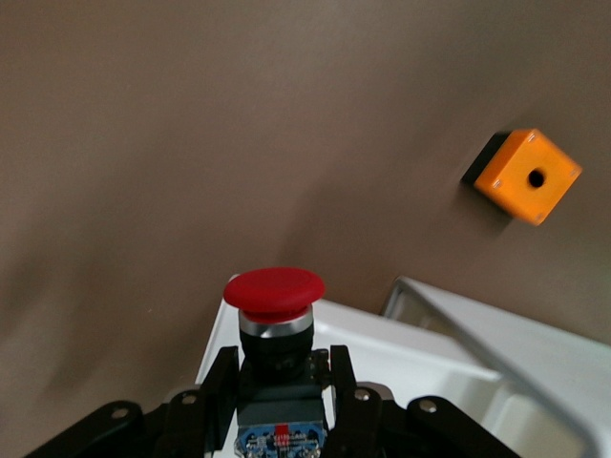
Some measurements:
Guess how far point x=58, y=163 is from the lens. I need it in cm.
38.8 centimeters
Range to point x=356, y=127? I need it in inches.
16.4 inches
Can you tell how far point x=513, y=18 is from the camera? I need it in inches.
16.1 inches
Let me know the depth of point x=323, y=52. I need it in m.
0.394 meters
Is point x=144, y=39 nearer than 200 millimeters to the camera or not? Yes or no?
no
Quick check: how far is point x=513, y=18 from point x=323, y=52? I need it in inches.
8.6 inches
